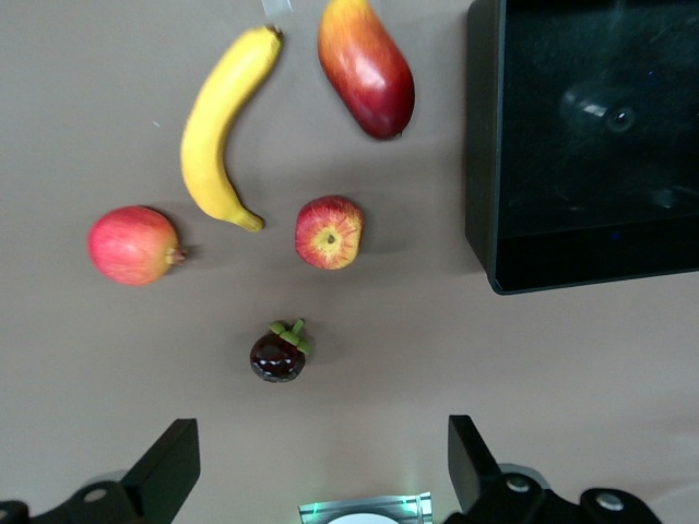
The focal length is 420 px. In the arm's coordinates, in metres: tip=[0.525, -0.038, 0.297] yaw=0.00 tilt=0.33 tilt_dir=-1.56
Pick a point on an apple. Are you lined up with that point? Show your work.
Apple: pixel (329, 223)
Going straight down, the gripper lands at: (338, 225)
Offset right in the image ~ -0.009 m
Offset up in the image ~ 0.002 m
Image right, in the arm's axes = (cos(yaw), sin(yaw)) = (cos(0.00), sin(0.00)) = (1.000, 0.000)
Image up, in the arm's axes = (-sin(yaw), cos(yaw)) = (0.000, 1.000)
Move = offset right * image right + offset up * image up = -0.009 * (1.000, 0.000) + 0.002 * (0.000, 1.000) = (-0.009, 0.002) m
Target = tip + move = (0.525, -0.038) + (-0.009, 0.002) = (0.516, -0.036) m
Distance to move = sqrt((-0.009)**2 + 0.002**2) = 0.009 m
Lined up (within 0.02 m)? 0.009 < 0.02, so yes
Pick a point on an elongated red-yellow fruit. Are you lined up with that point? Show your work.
Elongated red-yellow fruit: pixel (365, 66)
Going straight down, the gripper lands at: (338, 225)
Offset right in the image ~ 0.026 m
Offset up in the image ~ 0.133 m
Image right, in the arm's axes = (cos(yaw), sin(yaw)) = (cos(0.00), sin(0.00)) = (1.000, 0.000)
Image up, in the arm's axes = (-sin(yaw), cos(yaw)) = (0.000, 1.000)
Move = offset right * image right + offset up * image up = 0.026 * (1.000, 0.000) + 0.133 * (0.000, 1.000) = (0.026, 0.133) m
Target = tip + move = (0.525, -0.038) + (0.026, 0.133) = (0.551, 0.095) m
Distance to move = sqrt(0.026**2 + 0.133**2) = 0.136 m
Lined up (within 0.02 m)? 0.136 >= 0.02, so no
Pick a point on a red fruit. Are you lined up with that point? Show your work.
Red fruit: pixel (132, 242)
Going straight down, the gripper lands at: (338, 225)
Offset right in the image ~ -0.192 m
Offset up in the image ~ -0.011 m
Image right, in the arm's axes = (cos(yaw), sin(yaw)) = (cos(0.00), sin(0.00)) = (1.000, 0.000)
Image up, in the arm's axes = (-sin(yaw), cos(yaw)) = (0.000, 1.000)
Move = offset right * image right + offset up * image up = -0.192 * (1.000, 0.000) + (-0.011) * (0.000, 1.000) = (-0.192, -0.011) m
Target = tip + move = (0.525, -0.038) + (-0.192, -0.011) = (0.333, -0.049) m
Distance to move = sqrt((-0.192)**2 + (-0.011)**2) = 0.192 m
Lined up (within 0.02 m)? 0.192 >= 0.02, so no
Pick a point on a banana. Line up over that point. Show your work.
Banana: pixel (248, 60)
Going straight down, the gripper lands at: (338, 225)
Offset right in the image ~ -0.073 m
Offset up in the image ~ 0.140 m
Image right, in the arm's axes = (cos(yaw), sin(yaw)) = (cos(0.00), sin(0.00)) = (1.000, 0.000)
Image up, in the arm's axes = (-sin(yaw), cos(yaw)) = (0.000, 1.000)
Move = offset right * image right + offset up * image up = -0.073 * (1.000, 0.000) + 0.140 * (0.000, 1.000) = (-0.073, 0.140) m
Target = tip + move = (0.525, -0.038) + (-0.073, 0.140) = (0.452, 0.102) m
Distance to move = sqrt((-0.073)**2 + 0.140**2) = 0.158 m
Lined up before the move (within 0.02 m)? 0.158 >= 0.02, so no
